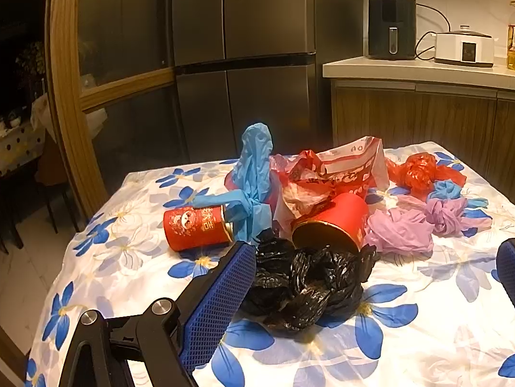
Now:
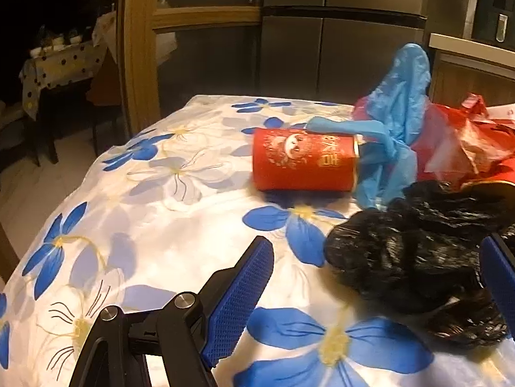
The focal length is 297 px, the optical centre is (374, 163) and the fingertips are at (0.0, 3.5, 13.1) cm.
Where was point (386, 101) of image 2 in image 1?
[243, 172]
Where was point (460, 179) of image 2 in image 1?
[291, 223]
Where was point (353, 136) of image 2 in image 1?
[220, 206]
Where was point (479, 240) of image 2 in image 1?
[284, 267]
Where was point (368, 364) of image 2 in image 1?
[235, 346]
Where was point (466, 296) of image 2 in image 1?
[290, 300]
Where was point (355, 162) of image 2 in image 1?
[223, 224]
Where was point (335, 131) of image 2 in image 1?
[209, 204]
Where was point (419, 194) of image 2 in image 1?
[258, 241]
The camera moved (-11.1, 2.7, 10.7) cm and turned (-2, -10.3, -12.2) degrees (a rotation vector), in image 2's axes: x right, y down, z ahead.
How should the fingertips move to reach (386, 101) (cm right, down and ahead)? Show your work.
In image 1: (243, 172)
Lens distortion: too large to triangulate
Depth by eye: about 27.0 cm
Right of the camera = (x - centre x) * depth / focal length = (386 - 374) * 27.0 / 297 = 1.1 cm
Down from the camera = (y - centre y) * depth / focal length = (101 - 163) * 27.0 / 297 = -5.6 cm
Offset = (right, down, depth) - fingertips = (1.1, -5.6, 27.0) - (0.0, 3.5, 13.1) = (1.1, -9.1, 13.9) cm
Is that point where the fingertips would close? no
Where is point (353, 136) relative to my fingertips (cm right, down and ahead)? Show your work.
In image 1: (220, 206)
Lens distortion: too large to triangulate
Depth by eye: about 23.6 cm
Right of the camera = (x - centre x) * depth / focal length = (353 - 374) * 23.6 / 297 = -1.7 cm
Down from the camera = (y - centre y) * depth / focal length = (136 - 163) * 23.6 / 297 = -2.1 cm
Offset = (right, down, depth) - fingertips = (-1.7, -2.1, 23.6) - (0.0, 3.5, 13.1) = (-1.7, -5.6, 10.5) cm
Is that point where the fingertips would close? no
